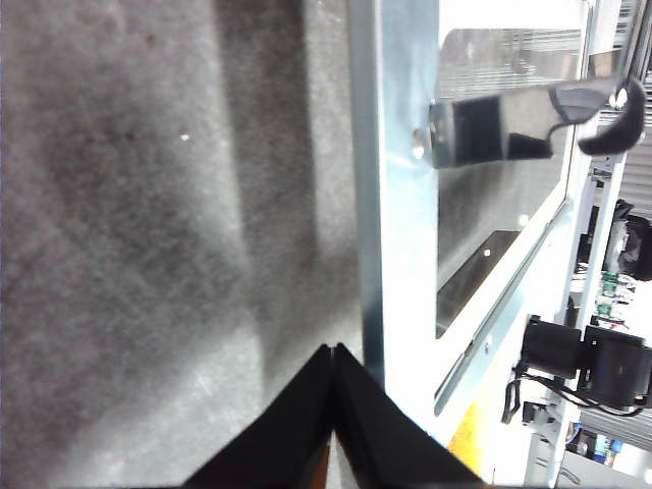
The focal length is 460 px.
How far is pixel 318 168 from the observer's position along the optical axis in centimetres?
14.7

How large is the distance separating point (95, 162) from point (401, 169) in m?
0.064

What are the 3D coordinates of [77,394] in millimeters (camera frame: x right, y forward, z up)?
(-52, 95, -31)

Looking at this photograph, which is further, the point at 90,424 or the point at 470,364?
the point at 470,364

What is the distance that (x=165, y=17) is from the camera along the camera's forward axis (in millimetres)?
96

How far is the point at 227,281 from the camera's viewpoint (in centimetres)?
12.4

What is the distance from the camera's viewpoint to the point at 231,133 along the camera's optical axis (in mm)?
116

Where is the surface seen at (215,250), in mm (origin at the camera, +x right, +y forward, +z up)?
(-30, 119, -1)

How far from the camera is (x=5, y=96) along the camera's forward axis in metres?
0.075

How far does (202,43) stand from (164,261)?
5.0 centimetres

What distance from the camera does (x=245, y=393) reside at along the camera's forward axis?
139mm

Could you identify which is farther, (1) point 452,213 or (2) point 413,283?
(1) point 452,213

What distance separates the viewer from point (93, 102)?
87 millimetres

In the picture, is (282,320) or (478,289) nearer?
(282,320)

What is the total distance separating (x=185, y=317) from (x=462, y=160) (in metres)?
0.084

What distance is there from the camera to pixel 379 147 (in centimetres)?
9.9

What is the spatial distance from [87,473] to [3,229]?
0.056 meters
